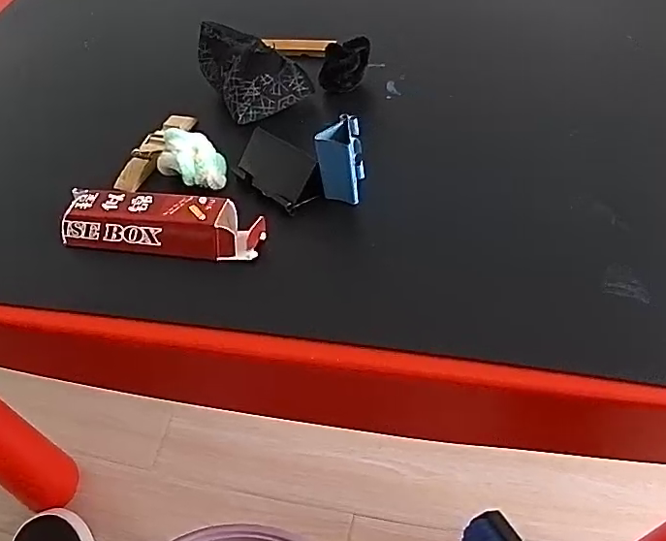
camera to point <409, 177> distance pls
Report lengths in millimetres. 255 mm
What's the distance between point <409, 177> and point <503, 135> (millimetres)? 56 mm
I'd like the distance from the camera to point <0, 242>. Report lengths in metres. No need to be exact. 0.26 m
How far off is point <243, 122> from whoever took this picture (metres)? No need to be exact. 0.29 m
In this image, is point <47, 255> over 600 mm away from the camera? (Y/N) N
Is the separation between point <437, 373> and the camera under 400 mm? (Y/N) Y
